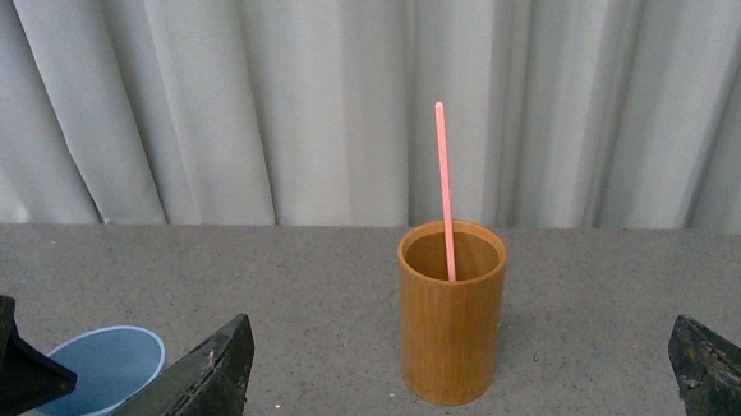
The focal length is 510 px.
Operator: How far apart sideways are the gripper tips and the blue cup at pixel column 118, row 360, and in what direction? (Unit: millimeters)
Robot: left: 211 millimeters
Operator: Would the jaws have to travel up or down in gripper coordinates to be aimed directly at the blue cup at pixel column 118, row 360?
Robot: down
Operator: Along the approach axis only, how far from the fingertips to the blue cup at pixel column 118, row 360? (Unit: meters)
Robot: 0.175 meters
